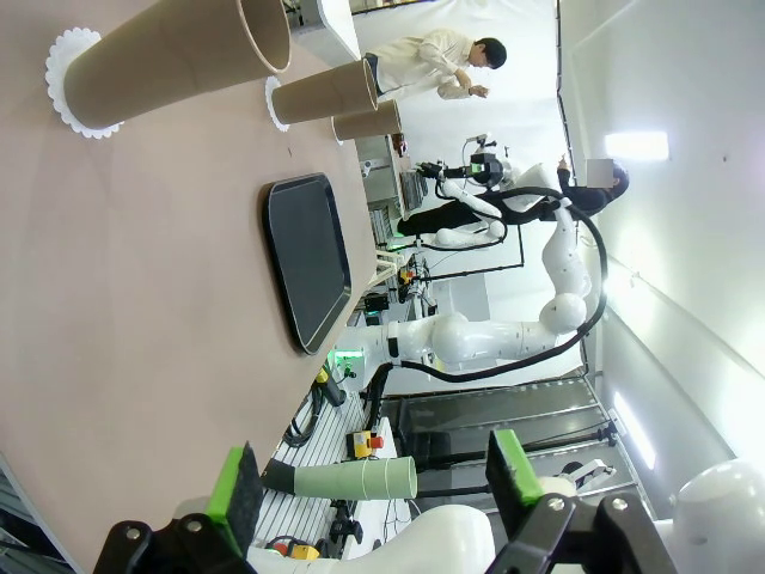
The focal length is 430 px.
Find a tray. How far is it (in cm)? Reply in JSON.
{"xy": [301, 221], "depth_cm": 73.9}
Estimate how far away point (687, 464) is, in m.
2.121
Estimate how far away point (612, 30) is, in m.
2.167
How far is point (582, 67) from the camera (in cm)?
271.1
